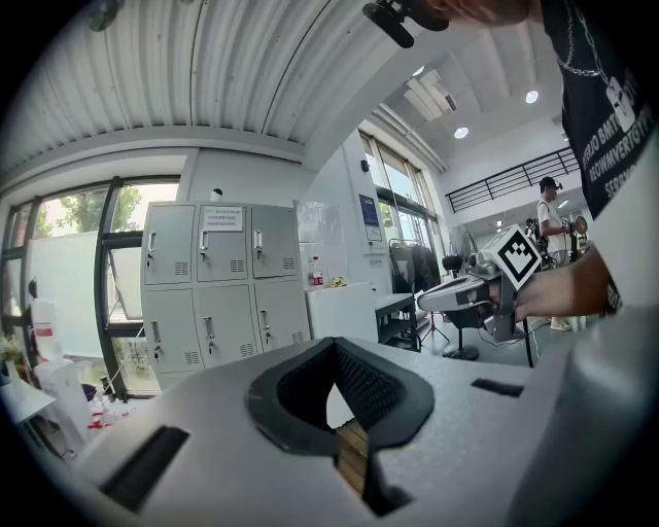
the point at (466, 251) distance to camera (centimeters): 137.4
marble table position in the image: not visible
